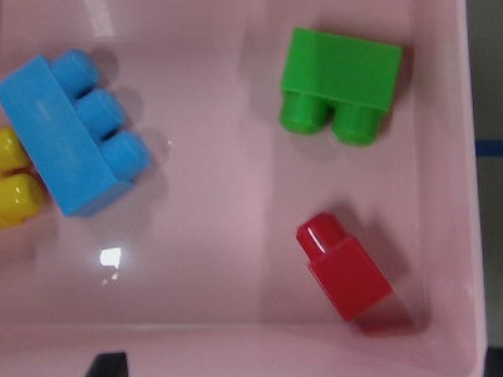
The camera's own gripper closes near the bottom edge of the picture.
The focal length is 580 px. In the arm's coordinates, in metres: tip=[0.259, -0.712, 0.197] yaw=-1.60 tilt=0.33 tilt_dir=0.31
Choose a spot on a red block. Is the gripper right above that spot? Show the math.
Red block: at (350, 278)
Where the gripper would land: (319, 312)
Gap right in the image ~ 0.018 m
Gap up in the image ~ 0.020 m
Image right, in the arm's axes = (cos(yaw), sin(yaw)) = (cos(-1.60), sin(-1.60)) = (-0.029, -1.000)
Image up, in the arm's axes = (-sin(yaw), cos(yaw)) = (1.000, -0.029)
Move = gap right * image right + gap up * image up = 0.018 * (-0.029, -1.000) + 0.020 * (1.000, -0.029) = (0.019, -0.019) m
Target = tip + move = (0.259, -0.712) + (0.019, -0.019) = (0.278, -0.731) m
Length of the move = sqrt(0.019**2 + (-0.019)**2) = 0.027 m
Lined up (within 0.02 m)? 0.027 >= 0.02, so no
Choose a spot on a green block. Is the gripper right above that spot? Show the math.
Green block: at (339, 73)
Where the gripper would land: (319, 312)
Gap right in the image ~ 0.018 m
Gap up in the image ~ 0.134 m
Image right, in the arm's axes = (cos(yaw), sin(yaw)) = (cos(-1.60), sin(-1.60)) = (-0.029, -1.000)
Image up, in the arm's axes = (-sin(yaw), cos(yaw)) = (1.000, -0.029)
Move = gap right * image right + gap up * image up = 0.018 * (-0.029, -1.000) + 0.134 * (1.000, -0.029) = (0.133, -0.022) m
Target = tip + move = (0.259, -0.712) + (0.133, -0.022) = (0.392, -0.734) m
Length of the move = sqrt(0.133**2 + (-0.022)**2) = 0.135 m
Lined up (within 0.02 m)? 0.135 >= 0.02, so no
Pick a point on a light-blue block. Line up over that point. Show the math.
Light-blue block: at (65, 122)
Where the gripper would land: (319, 312)
Gap right in the image ~ -0.144 m
Gap up in the image ~ 0.114 m
Image right, in the arm's axes = (cos(yaw), sin(yaw)) = (cos(-1.60), sin(-1.60)) = (-0.029, -1.000)
Image up, in the arm's axes = (-sin(yaw), cos(yaw)) = (1.000, -0.029)
Move = gap right * image right + gap up * image up = -0.144 * (-0.029, -1.000) + 0.114 * (1.000, -0.029) = (0.118, 0.141) m
Target = tip + move = (0.259, -0.712) + (0.118, 0.141) = (0.377, -0.571) m
Length of the move = sqrt(0.118**2 + 0.141**2) = 0.184 m
Lined up before moving (within 0.02 m)? 0.184 >= 0.02, so no
